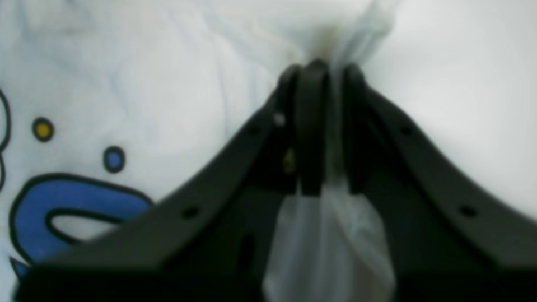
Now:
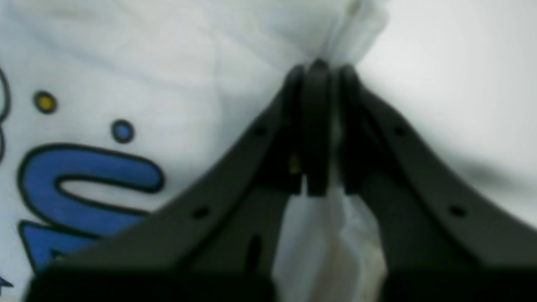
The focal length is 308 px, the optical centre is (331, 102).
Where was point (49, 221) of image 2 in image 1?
[31, 262]
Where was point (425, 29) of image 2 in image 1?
[476, 46]
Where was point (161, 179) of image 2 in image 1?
hidden
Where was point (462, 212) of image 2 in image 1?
on the gripper
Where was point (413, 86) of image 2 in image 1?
[460, 116]
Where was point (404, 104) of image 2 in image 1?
[448, 139]
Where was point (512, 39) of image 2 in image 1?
out of view
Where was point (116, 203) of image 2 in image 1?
hidden
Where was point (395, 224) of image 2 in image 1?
on the gripper
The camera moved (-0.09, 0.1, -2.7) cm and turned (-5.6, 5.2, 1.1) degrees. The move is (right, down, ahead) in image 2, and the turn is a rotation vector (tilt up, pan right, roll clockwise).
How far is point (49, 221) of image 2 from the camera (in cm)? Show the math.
Same point in image 1: (31, 262)
Lens distortion: too large to triangulate
Depth ≈ 14.8 cm
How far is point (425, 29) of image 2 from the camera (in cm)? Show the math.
Same point in image 1: (476, 46)
Lens distortion: small
Corrected for the turn = (476, 46) rotated by (5.6, -5.2, -1.1) degrees = (445, 14)
Disparity in x = 445 - 425 = 20 px
Pixels from centre = 445 - 331 = 114 px
Depth = (focal length * move right - pixels from centre * move ahead) / disparity = (308 * (-0.09) - 114 * (-2.7)) / 20 = (-27.72 - (-307.8)) / 20 = 280.08 / 20 = 14.0 cm
